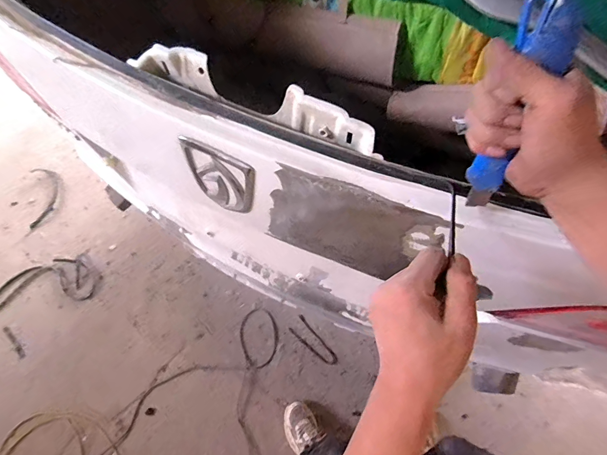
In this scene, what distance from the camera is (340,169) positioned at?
0.371 metres

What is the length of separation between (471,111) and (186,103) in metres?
0.307

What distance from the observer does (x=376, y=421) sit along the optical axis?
27.9cm

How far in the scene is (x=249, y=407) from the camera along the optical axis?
1.339 meters

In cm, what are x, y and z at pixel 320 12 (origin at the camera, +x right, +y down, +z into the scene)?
(4.0, -48.8, 77.5)

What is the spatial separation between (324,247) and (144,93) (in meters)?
0.302

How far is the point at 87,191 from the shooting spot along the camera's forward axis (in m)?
1.722

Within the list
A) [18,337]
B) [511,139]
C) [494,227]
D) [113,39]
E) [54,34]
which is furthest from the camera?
[18,337]

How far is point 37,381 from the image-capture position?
1399 mm

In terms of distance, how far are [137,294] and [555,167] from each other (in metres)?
1.577

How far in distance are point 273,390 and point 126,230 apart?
3.234 feet

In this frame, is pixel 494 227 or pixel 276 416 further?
pixel 276 416

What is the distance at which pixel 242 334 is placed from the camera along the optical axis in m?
1.442

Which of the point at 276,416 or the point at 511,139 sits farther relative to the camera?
the point at 276,416

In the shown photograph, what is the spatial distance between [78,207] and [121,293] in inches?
20.62

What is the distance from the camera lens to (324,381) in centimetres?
139.7

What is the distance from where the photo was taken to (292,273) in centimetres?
72.5

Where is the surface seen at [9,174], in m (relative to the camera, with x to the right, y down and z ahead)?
(-1.501, -0.271, 1.778)

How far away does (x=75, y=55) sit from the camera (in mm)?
453

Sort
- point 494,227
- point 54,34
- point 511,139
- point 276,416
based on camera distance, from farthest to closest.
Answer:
point 276,416
point 54,34
point 494,227
point 511,139

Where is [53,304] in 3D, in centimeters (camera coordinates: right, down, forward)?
(-107.8, 33.2, 152.2)

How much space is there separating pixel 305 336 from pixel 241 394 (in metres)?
0.327

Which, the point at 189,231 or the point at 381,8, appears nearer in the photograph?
the point at 381,8
